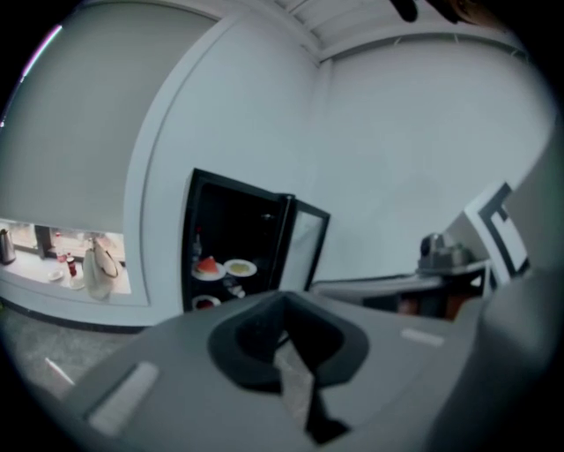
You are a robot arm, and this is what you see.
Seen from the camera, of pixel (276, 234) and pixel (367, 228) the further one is pixel (367, 228).
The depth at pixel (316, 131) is 0.931 meters.
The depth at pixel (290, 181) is 1.004 meters.
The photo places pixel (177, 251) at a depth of 0.617 meters.
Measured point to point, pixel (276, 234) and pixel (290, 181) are 0.584 meters apart.
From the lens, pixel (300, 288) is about 0.868 meters away.
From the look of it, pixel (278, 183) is 0.940 meters from the camera.
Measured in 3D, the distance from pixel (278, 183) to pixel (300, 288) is 0.767 meters.
